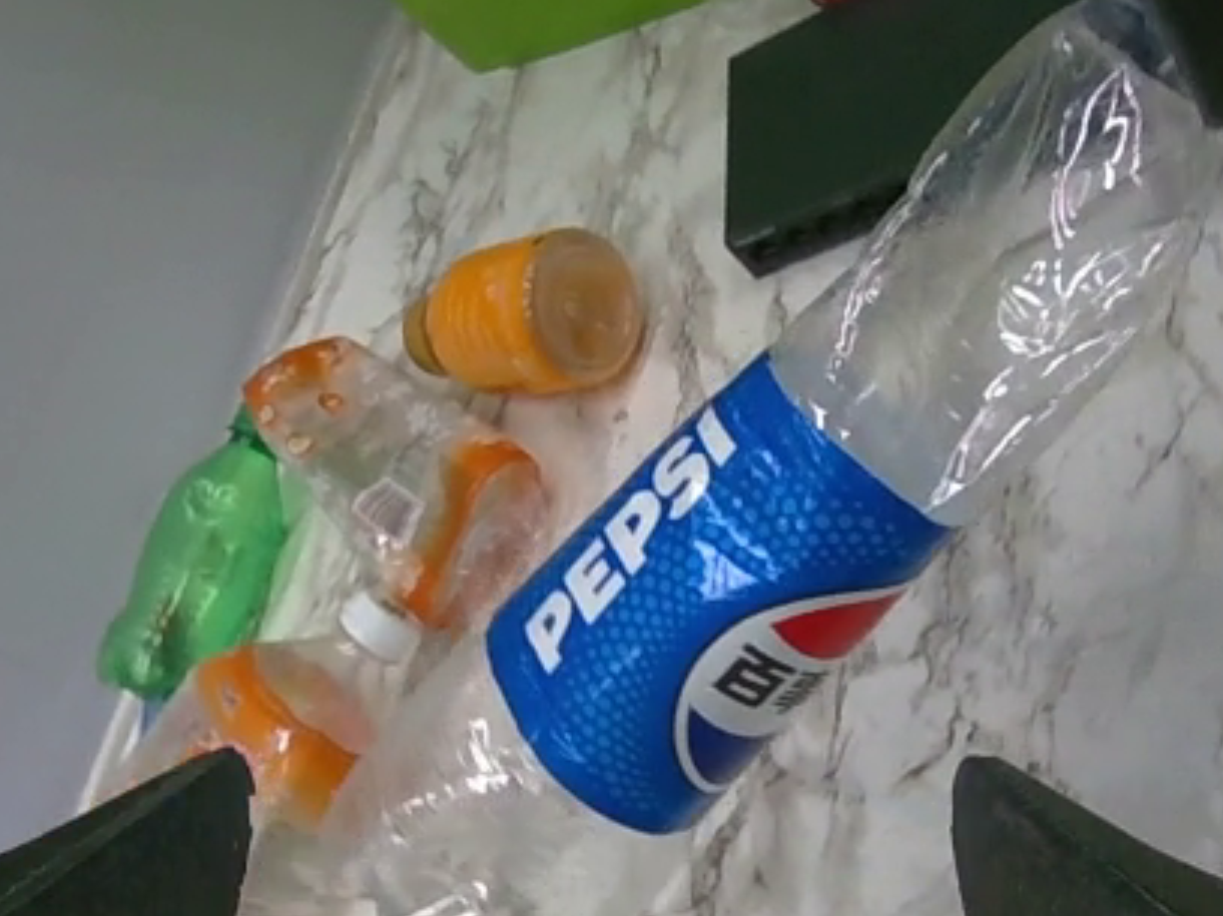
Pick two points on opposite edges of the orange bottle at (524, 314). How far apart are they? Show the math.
Real size: about 6.0 cm
Edges: (524, 238), (524, 391)
Size in the image = 391 - 238 = 153 px
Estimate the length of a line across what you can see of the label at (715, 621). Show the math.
Real size: about 4.7 cm
Edges: (598, 509), (800, 702)
Size in the image = sqrt((800 - 598)^2 + (702 - 509)^2) = 279 px
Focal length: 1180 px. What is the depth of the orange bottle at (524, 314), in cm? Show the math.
Depth = focal length * real size / size in the image = 1180 * 6.0 / 153 = 46.3 cm
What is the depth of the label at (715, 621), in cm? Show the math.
Depth = focal length * real size / size in the image = 1180 * 4.7 / 279 = 19.9 cm
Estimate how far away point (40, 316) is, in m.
0.619
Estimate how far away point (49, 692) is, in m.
0.648
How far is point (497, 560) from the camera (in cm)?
49.7
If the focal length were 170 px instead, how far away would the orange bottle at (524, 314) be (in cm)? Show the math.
Depth = focal length * real size / size in the image = 170 * 6.0 / 153 = 6.7 cm
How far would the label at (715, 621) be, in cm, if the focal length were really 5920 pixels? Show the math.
Depth = focal length * real size / size in the image = 5920 * 4.7 / 279 = 99.7 cm
